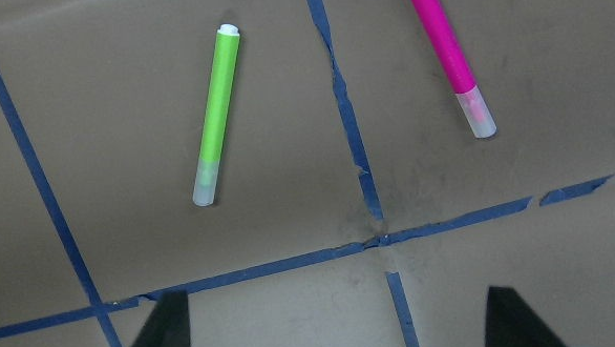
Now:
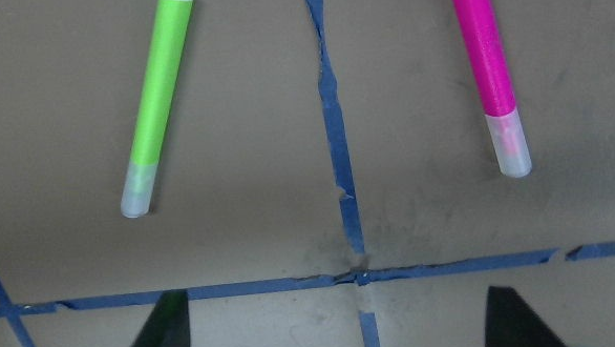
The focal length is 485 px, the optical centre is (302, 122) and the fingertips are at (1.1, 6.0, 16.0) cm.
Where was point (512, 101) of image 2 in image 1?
[472, 80]
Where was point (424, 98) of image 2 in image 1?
[410, 88]
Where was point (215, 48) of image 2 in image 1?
[257, 69]
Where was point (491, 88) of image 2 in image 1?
[455, 72]
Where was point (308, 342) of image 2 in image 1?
[347, 306]
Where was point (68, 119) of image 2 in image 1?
[150, 135]
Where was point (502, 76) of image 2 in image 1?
[462, 63]
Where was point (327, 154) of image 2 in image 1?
[345, 139]
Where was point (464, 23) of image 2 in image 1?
[429, 30]
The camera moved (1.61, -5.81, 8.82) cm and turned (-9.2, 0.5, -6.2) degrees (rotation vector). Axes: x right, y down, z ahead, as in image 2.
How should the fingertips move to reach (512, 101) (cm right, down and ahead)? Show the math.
Same point in image 1: (472, 80)
Lens distortion: small
Corrected for the turn = (472, 80) rotated by (9.2, -0.5, 6.2) degrees = (479, 19)
Parallax in y = 19 − 101 = -82 px
Pixels from centre = 19 − 122 = -103 px
Depth = (focal length × move down − pixels from centre × move ahead) ÷ parallax = (485 × (-5.81) − (-103) × 8.82) ÷ (-82) = (-2817.85 − (-908.46)) ÷ (-82) = -1909.39 ÷ (-82) = 23.3 cm
Right of the camera = (x − centre x) × depth ÷ focal length = (512 − 302) × 23.3 ÷ 485 = 10.1 cm
Down from the camera = (y − centre y) × depth ÷ focal length = (101 − 122) × 23.3 ÷ 485 = -1.0 cm
Offset = (right, down, depth) − fingertips = (10.1, -1.0, 23.3) − (1.1, 6.0, 16.0) = (9.0, -7.0, 7.3) cm
Between the fingers? no
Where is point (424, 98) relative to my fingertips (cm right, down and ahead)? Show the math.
Same point in image 1: (410, 88)
Lens distortion: small
Corrected for the turn = (410, 88) rotated by (9.2, -0.5, 6.2) degrees = (415, 21)
Parallax in y = 21 − 98 = -77 px
Pixels from centre = 21 − 122 = -101 px
Depth = (focal length × move down − pixels from centre × move ahead) ÷ parallax = (485 × (-5.81) − (-101) × 8.82) ÷ (-77) = (-2817.85 − (-890.82)) ÷ (-77) = -1927.03 ÷ (-77) = 25.0 cm
Right of the camera = (x − centre x) × depth ÷ focal length = (424 − 302) × 25.0 ÷ 485 = 6.3 cm
Down from the camera = (y − centre y) × depth ÷ focal length = (98 − 122) × 25.0 ÷ 485 = -1.2 cm
Offset = (right, down, depth) − fingertips = (6.3, -1.2, 25.0) − (1.1, 6.0, 16.0) = (5.2, -7.2, 9.0) cm
Between the fingers? no
